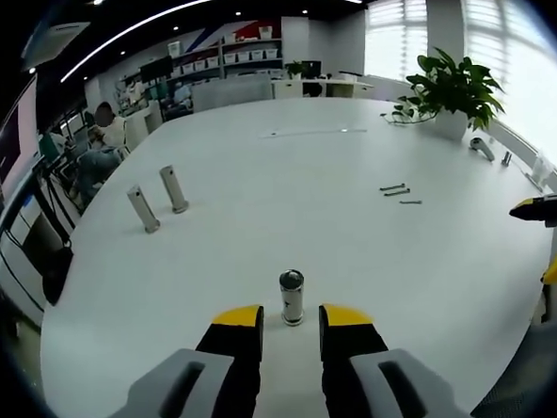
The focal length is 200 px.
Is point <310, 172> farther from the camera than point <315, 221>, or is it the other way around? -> point <310, 172>
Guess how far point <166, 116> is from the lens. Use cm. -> 321.5
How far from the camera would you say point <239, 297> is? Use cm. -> 16.1
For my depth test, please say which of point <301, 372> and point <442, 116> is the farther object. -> point <442, 116>
